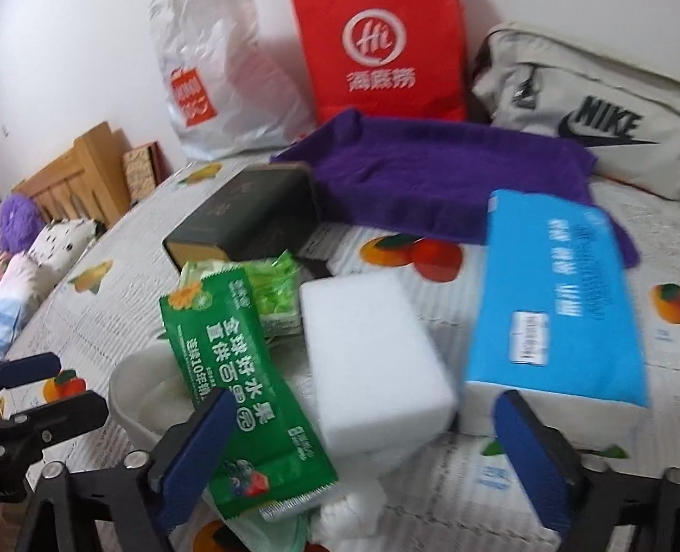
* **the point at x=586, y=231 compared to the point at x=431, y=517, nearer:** The point at x=431, y=517
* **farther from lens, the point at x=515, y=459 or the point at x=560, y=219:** The point at x=560, y=219
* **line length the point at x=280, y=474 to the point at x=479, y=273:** 192 millimeters
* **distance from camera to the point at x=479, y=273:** 234 millimeters
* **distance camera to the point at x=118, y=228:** 436 millimeters
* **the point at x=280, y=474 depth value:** 121 millimeters
